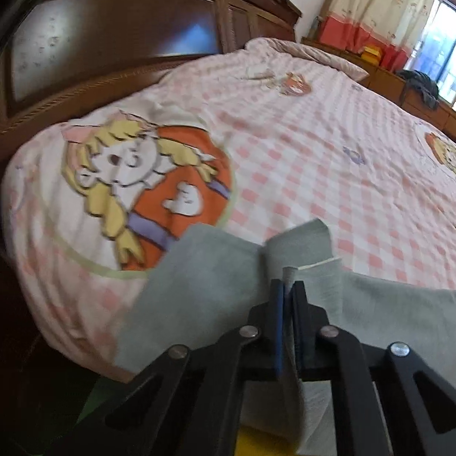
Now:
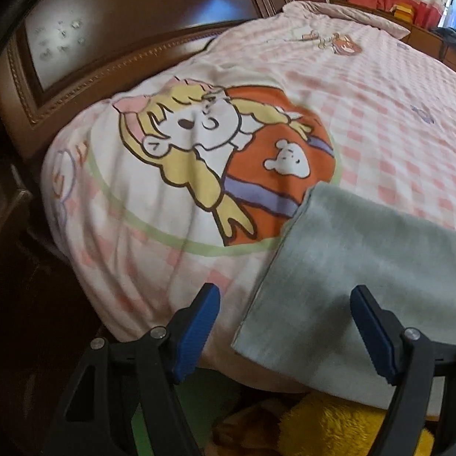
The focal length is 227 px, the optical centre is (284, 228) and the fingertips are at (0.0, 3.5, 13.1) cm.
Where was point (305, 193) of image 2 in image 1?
[184, 231]
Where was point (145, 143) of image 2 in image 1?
[78, 174]
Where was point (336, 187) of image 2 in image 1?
[212, 228]
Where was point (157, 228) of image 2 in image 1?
[74, 249]
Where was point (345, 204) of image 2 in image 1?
[218, 244]
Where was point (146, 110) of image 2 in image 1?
[85, 143]
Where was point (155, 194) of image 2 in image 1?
[78, 220]
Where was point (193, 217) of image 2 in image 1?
[100, 243]
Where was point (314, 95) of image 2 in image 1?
[236, 137]
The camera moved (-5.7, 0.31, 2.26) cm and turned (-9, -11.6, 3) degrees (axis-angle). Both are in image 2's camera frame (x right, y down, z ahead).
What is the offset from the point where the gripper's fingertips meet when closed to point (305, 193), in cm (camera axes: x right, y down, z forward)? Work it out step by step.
Same point in image 1: (184, 231)
Lens distortion: too large to triangulate
Depth: about 15.4 cm
Right of the camera = (x - centre x) * depth / focal length = (305 - 284) * 15.4 / 227 = 1.4 cm
Down from the camera = (y - centre y) * depth / focal length = (193 - 228) * 15.4 / 227 = -2.4 cm
Offset = (right, down, depth) - fingertips = (1.4, -2.4, 15.4) - (0.0, 3.5, 13.1) = (1.4, -5.9, 2.3) cm
Would closing now pinch that exact spot? no
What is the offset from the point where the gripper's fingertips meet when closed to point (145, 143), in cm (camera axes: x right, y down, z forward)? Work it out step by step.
Same point in image 1: (78, 174)
Lens distortion: too large to triangulate
Depth: about 16.5 cm
Right of the camera: about -12.4 cm
Down from the camera: about -7.6 cm
Offset = (right, down, depth) - fingertips = (-12.4, -7.6, 16.5) - (0.0, 3.5, 13.1) = (-12.4, -11.1, 3.4) cm
Would closing now pinch that exact spot? no
